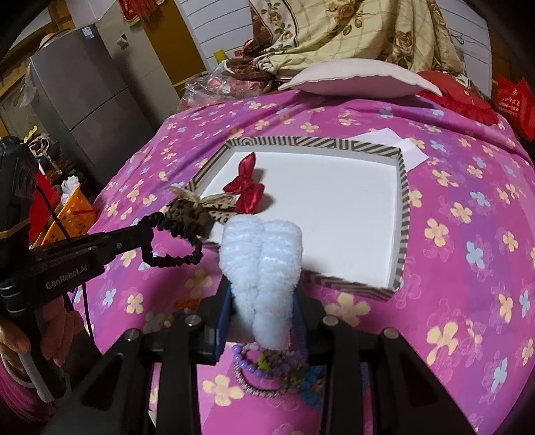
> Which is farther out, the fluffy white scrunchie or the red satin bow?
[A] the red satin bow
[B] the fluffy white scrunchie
A
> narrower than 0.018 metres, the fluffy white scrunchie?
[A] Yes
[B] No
B
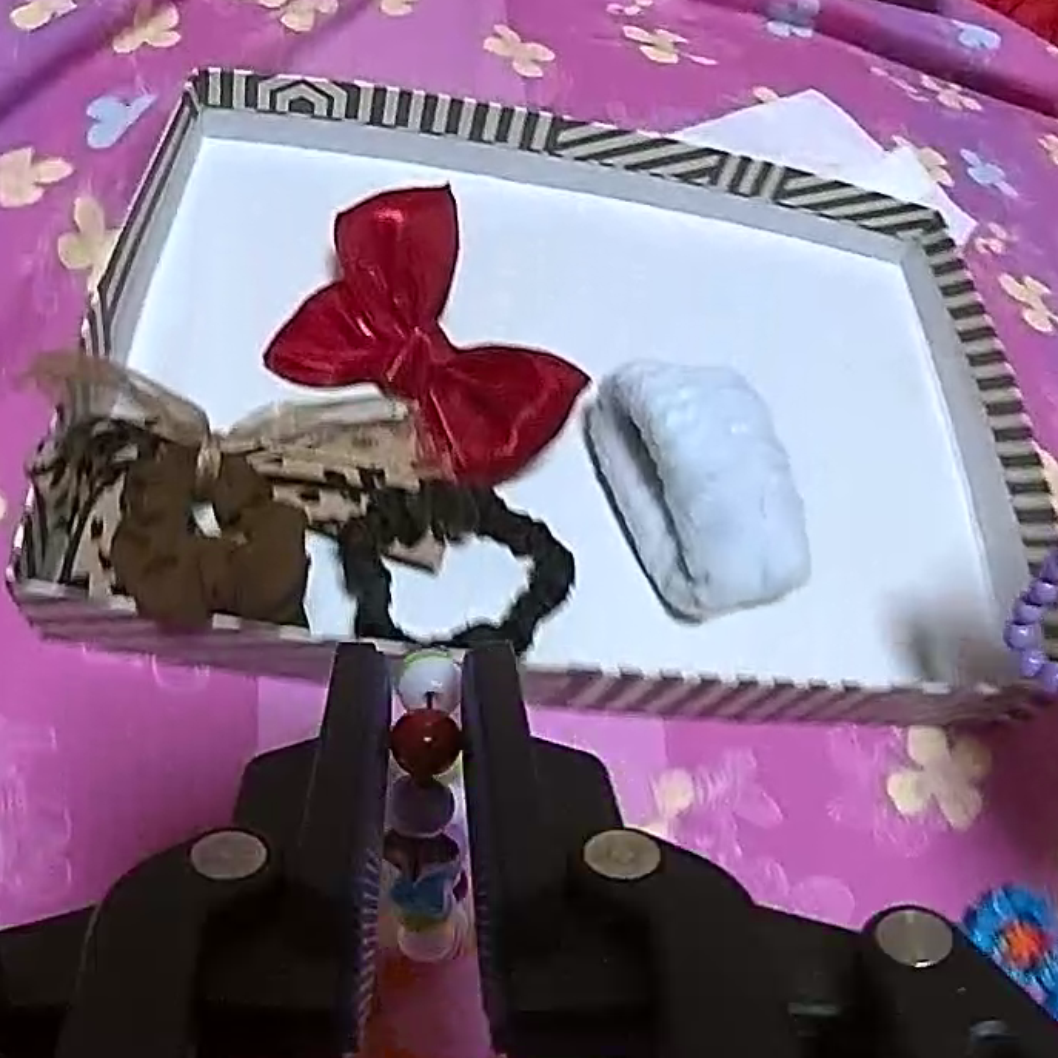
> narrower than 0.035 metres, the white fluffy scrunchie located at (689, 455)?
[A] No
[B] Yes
A
